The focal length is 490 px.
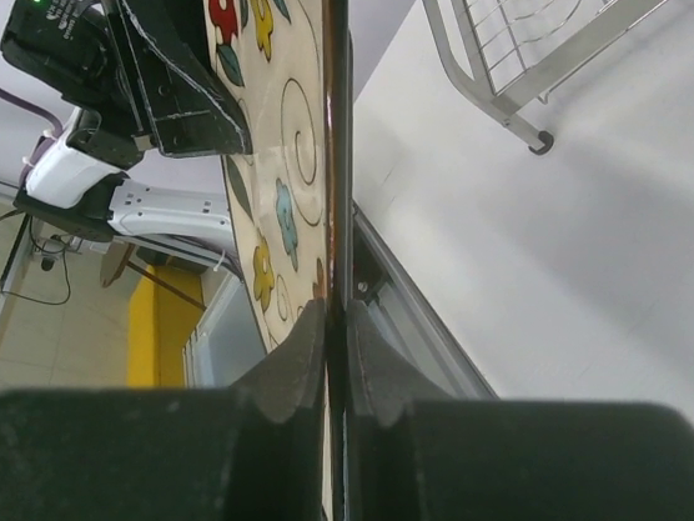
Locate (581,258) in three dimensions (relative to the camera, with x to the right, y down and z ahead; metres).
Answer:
(0.198, -0.002, 0.413)

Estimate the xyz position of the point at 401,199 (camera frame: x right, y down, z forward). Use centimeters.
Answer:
(7.1, -8.1, 64.3)

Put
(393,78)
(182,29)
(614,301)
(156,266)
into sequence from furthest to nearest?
1. (156,266)
2. (393,78)
3. (614,301)
4. (182,29)

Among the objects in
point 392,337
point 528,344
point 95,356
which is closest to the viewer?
point 528,344

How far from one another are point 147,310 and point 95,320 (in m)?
0.360

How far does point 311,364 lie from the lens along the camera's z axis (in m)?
0.092

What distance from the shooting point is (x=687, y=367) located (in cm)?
32.8

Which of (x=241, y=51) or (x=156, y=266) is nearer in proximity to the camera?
(x=241, y=51)

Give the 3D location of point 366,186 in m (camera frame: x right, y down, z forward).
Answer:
(0.028, -0.109, 0.722)

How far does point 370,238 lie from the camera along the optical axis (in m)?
0.669

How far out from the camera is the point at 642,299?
1.192 ft

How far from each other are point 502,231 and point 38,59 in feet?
1.364

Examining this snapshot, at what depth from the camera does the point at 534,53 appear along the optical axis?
0.503 metres

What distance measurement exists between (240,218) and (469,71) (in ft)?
1.414

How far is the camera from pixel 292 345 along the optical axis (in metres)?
0.102

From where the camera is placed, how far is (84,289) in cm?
325.9

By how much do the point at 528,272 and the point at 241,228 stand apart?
0.919 feet

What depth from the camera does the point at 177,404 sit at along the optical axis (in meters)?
0.033

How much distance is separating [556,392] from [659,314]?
0.100m

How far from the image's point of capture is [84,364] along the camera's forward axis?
9.476 feet

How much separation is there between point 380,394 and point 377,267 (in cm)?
55.9

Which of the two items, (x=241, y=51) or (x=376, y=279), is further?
(x=376, y=279)

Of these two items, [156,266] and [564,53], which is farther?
[156,266]
